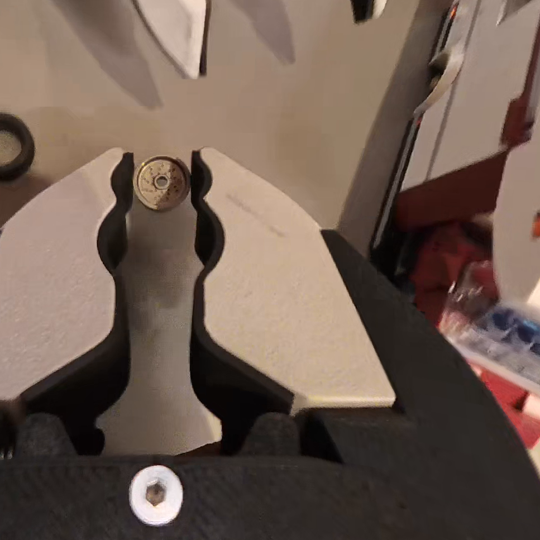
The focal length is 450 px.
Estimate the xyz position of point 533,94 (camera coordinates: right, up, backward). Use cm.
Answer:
(7.8, 5.5, -14.9)

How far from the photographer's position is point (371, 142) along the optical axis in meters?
0.203

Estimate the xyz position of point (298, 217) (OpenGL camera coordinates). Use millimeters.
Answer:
(6, 12, -102)

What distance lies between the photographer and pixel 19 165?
0.138 metres

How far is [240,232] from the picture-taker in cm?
9.6

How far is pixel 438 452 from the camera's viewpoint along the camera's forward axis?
69 mm

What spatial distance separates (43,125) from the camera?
150mm

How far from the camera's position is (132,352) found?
0.158m

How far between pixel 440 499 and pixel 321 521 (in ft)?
0.055

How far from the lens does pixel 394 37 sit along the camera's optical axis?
0.702ft

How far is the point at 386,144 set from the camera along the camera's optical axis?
206 millimetres

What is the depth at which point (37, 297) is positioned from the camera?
0.243 feet

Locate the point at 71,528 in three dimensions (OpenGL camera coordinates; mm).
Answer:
(-21, -27, -50)
